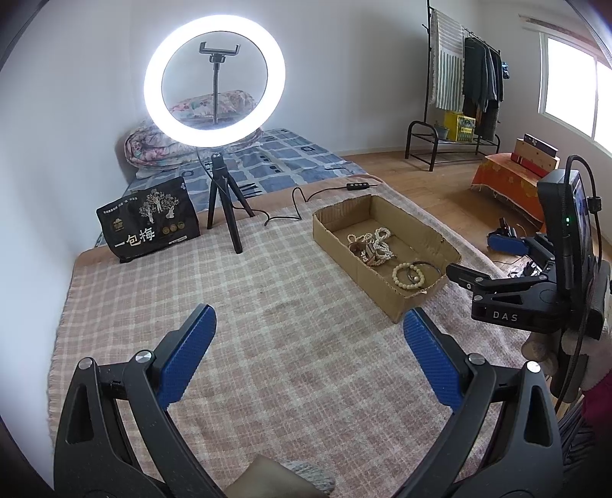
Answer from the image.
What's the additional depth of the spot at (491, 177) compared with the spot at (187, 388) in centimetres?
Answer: 102 cm
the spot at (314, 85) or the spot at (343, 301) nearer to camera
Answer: the spot at (343, 301)
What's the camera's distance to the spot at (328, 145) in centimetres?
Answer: 185 cm
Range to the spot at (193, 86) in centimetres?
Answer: 113 cm
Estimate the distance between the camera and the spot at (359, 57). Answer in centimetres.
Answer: 144 cm
